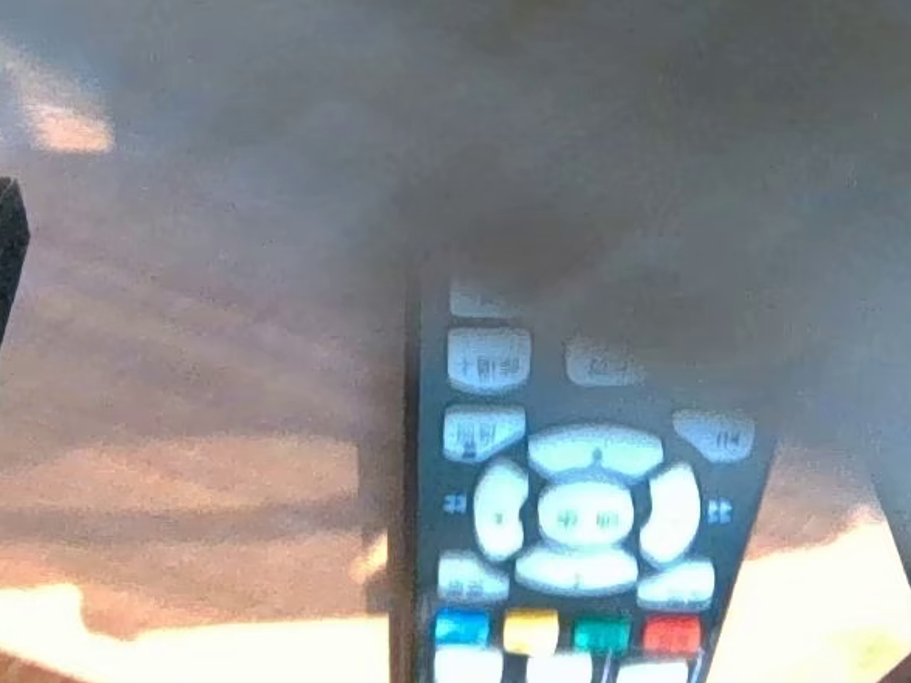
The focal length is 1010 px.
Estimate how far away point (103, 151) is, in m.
0.13
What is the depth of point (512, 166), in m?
0.13
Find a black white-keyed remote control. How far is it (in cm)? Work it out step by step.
Pixel: (587, 483)
Endpoints: (408, 522), (746, 539)
Apparent span = sqrt((746 - 408)**2 + (539 - 522)**2) = 338 px
Real span ~ 4.9 cm
Depth = focal length * real span / apparent span = 1010 * 4.9 / 338 = 14.6 cm
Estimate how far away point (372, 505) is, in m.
0.16
